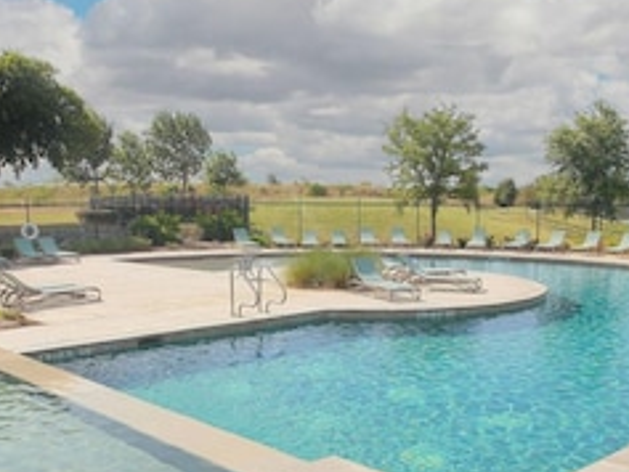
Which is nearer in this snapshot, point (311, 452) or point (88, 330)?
point (311, 452)

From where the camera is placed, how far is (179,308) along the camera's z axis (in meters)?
13.3

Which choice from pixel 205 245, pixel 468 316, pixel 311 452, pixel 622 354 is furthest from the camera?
pixel 205 245

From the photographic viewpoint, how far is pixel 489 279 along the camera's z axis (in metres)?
18.4

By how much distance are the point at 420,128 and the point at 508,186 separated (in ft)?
77.1

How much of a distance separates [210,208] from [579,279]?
1536 centimetres

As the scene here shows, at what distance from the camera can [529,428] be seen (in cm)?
768

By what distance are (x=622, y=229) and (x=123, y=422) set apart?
29.3m

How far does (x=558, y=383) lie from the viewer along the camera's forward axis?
9.45 m

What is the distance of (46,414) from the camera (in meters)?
7.17

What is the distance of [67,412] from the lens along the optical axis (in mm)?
7162

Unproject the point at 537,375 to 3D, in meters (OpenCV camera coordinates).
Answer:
(2.93, 1.85, 9.84)

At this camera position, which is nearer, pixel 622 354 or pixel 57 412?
pixel 57 412

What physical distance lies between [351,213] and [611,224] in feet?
43.2

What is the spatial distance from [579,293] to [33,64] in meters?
22.6

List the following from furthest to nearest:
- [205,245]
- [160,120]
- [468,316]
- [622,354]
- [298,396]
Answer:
[160,120], [205,245], [468,316], [622,354], [298,396]

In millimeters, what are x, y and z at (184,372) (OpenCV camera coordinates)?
(-1658, 1778, 9753)

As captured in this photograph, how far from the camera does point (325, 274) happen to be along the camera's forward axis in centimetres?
1578

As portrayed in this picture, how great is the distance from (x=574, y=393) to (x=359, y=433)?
309 centimetres

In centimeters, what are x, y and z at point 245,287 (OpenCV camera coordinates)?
(-140, 113, 1584)

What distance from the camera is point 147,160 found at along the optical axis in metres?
78.8

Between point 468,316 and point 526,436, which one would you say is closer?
point 526,436

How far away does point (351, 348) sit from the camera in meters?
11.3
